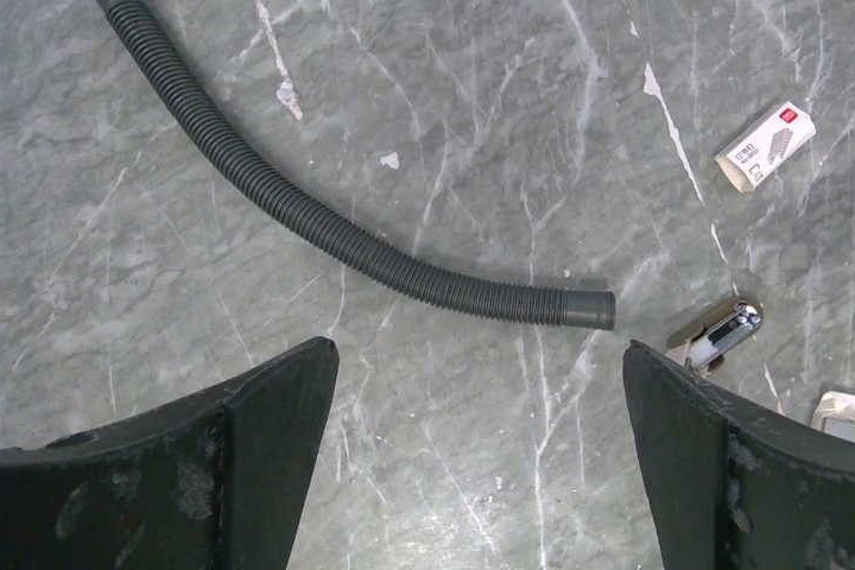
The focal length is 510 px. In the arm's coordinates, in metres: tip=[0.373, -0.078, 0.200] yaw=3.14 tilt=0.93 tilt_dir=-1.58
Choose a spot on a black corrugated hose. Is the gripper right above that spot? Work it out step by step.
Black corrugated hose: pixel (491, 299)
Going straight down, the gripper lands at: (486, 326)
Offset right in the image ≈ 0.003 m
Offset up in the image ≈ 0.016 m
Image right, in the arm's axes = (cos(yaw), sin(yaw)) = (cos(3.14), sin(3.14)) = (-1.000, 0.002)
Image up, in the arm's axes = (-sin(yaw), cos(yaw)) = (-0.002, -1.000)
Move = offset right × image right + offset up × image up = 0.003 × (-1.000, 0.002) + 0.016 × (-0.002, -1.000) = (-0.003, -0.016) m
Target = tip + move = (0.373, -0.078) + (-0.003, -0.016) = (0.370, -0.094) m
Distance to move = √((-0.003)² + (-0.016)²) = 0.016 m
Lined up (within 0.02 m)? 0.016 < 0.02, so yes
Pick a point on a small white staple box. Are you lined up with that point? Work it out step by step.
Small white staple box: pixel (781, 131)
Going straight down, the gripper lands at: (486, 326)
Offset right in the image ≈ 0.183 m
Offset up in the image ≈ 0.122 m
Image right, in the arm's axes = (cos(yaw), sin(yaw)) = (cos(3.14), sin(3.14)) = (-1.000, 0.002)
Image up, in the arm's axes = (-sin(yaw), cos(yaw)) = (-0.002, -1.000)
Move = offset right × image right + offset up × image up = 0.183 × (-1.000, 0.002) + 0.122 × (-0.002, -1.000) = (-0.183, -0.122) m
Target = tip + move = (0.373, -0.078) + (-0.183, -0.122) = (0.190, -0.200) m
Distance to move = √((-0.183)² + (-0.122)²) = 0.220 m
Lined up (within 0.02 m)? 0.220 ≥ 0.02, so no
